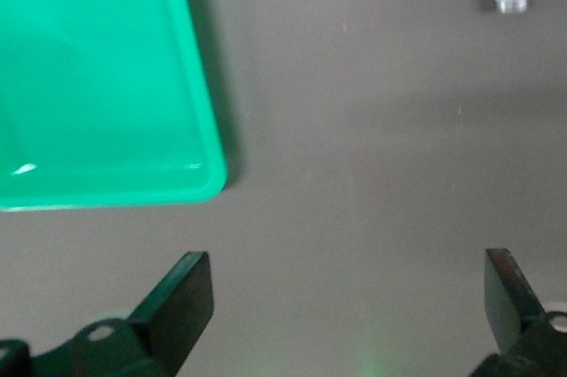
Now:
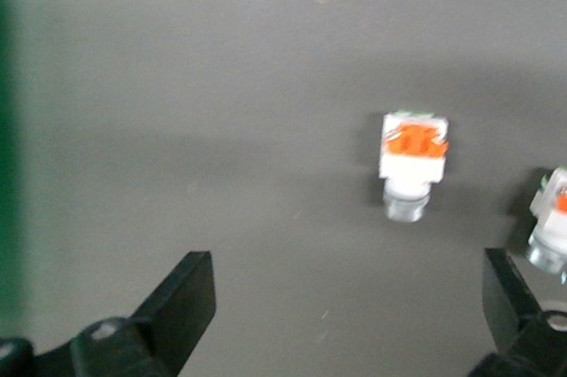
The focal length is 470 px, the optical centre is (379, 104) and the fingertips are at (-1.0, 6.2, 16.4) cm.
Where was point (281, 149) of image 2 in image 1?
out of view
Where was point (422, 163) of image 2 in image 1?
out of view
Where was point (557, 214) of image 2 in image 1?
out of view
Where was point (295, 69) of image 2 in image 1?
out of view
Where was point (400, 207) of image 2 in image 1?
[509, 1]
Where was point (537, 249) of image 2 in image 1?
out of view
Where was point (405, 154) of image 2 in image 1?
out of view
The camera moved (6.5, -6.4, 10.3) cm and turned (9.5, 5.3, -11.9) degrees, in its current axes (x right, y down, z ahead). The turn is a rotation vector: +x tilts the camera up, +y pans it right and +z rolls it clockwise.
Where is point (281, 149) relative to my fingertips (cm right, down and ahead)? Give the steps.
Match in image 1: out of view, so can't triangulate
Depth ~ 30.7 cm
Right of the camera = (x - centre x) * depth / focal length = (281 - 379) * 30.7 / 470 = -6.4 cm
Down from the camera = (y - centre y) * depth / focal length = (149 - 104) * 30.7 / 470 = 2.9 cm
Offset = (right, down, depth) - fingertips = (-6.4, 2.9, 30.7) - (-1.0, 6.2, 16.4) = (-5.4, -3.3, 14.3) cm
Between the fingers? no
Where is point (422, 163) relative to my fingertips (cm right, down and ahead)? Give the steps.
Match in image 1: out of view, so can't triangulate
Depth ~ 27.9 cm
Right of the camera = (x - centre x) * depth / focal length = (422 - 379) * 27.9 / 470 = 2.6 cm
Down from the camera = (y - centre y) * depth / focal length = (163 - 104) * 27.9 / 470 = 3.5 cm
Offset = (right, down, depth) - fingertips = (2.6, 3.5, 27.9) - (-1.0, 6.2, 16.4) = (3.6, -2.7, 11.5) cm
Between the fingers? no
